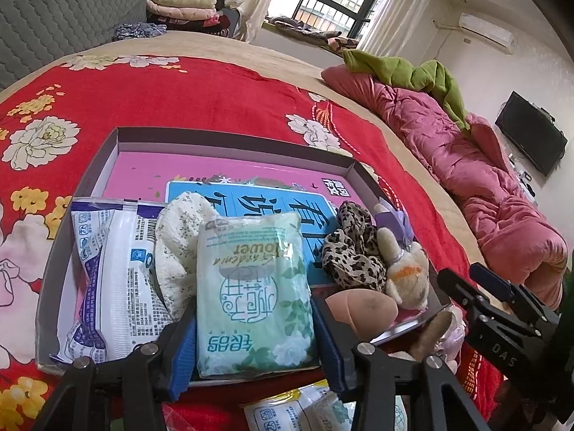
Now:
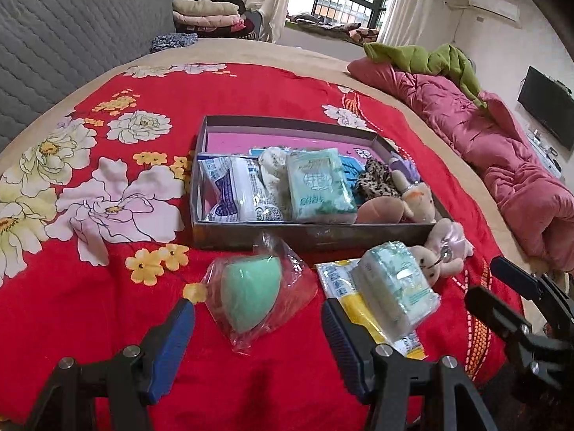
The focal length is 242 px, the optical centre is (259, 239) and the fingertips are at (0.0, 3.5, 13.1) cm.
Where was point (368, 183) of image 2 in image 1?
[343, 254]
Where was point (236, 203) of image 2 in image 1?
[100, 329]
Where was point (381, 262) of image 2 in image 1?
[349, 425]
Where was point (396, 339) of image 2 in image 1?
out of view
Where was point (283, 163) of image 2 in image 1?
[197, 234]
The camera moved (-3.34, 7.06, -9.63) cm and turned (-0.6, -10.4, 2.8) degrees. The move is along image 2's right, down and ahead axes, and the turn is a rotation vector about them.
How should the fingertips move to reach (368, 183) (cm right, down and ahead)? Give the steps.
In image 1: (343, 254)
Lens distortion: too large to triangulate
Estimated depth ≈ 25.4 cm
Right of the camera ≈ 12.6 cm
Down from the camera ≈ -6.5 cm
Offset = (right, down, depth) - fingertips = (12.6, -6.5, 25.4) - (0.0, 3.5, 13.1) = (12.6, -10.0, 12.3) cm
Between the fingers? no
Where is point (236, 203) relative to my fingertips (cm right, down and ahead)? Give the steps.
In image 1: (100, 329)
Lens distortion: too large to triangulate
Estimated depth ≈ 19.1 cm
Right of the camera = (x - centre x) * depth / focal length = (236 - 259) * 19.1 / 242 = -1.8 cm
Down from the camera = (y - centre y) * depth / focal length = (203 - 239) * 19.1 / 242 = -2.8 cm
Offset = (right, down, depth) - fingertips = (-1.8, -2.8, 19.1) - (0.0, 3.5, 13.1) = (-1.8, -6.3, 6.0) cm
Between the fingers? no
